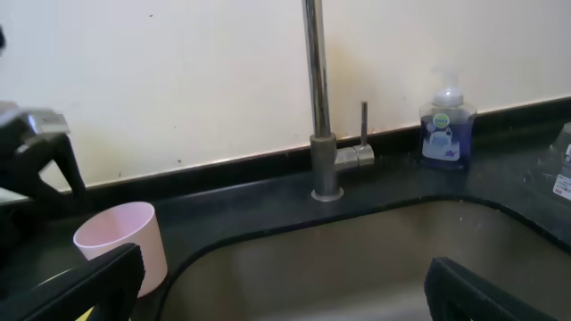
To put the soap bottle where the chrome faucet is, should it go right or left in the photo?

left

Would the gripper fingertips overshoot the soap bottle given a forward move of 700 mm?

Yes.

